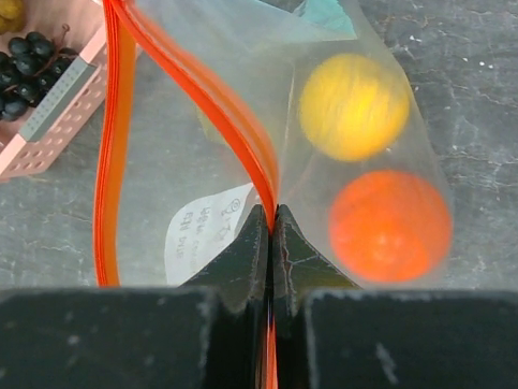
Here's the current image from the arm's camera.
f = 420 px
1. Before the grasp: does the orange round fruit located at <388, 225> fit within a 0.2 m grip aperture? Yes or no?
yes
